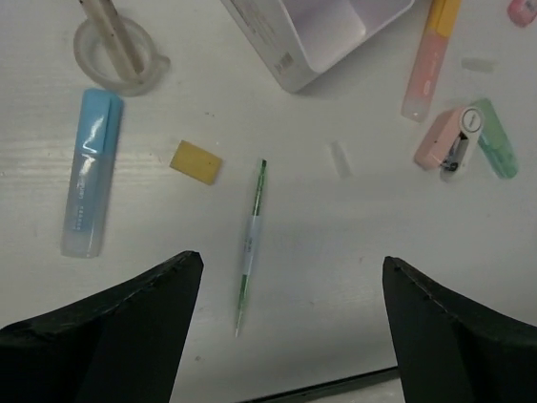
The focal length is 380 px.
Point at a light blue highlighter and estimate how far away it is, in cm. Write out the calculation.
Pixel: (90, 171)
Edges: (79, 257), (104, 90)
Span in pixels = √((104 - 79)² + (257 - 90)²) = 169 px
Real span ≈ 11.9 cm
Distance = focal length × real span / span in pixels = 380 × 11.9 / 169 = 26.8 cm
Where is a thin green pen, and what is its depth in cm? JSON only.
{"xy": [249, 244], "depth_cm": 30.5}
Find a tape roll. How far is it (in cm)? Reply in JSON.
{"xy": [86, 57], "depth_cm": 24.5}
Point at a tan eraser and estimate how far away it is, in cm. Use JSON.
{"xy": [196, 162], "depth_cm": 27.7}
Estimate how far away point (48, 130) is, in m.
0.26
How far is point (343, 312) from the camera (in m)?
0.34
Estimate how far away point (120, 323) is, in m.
0.09
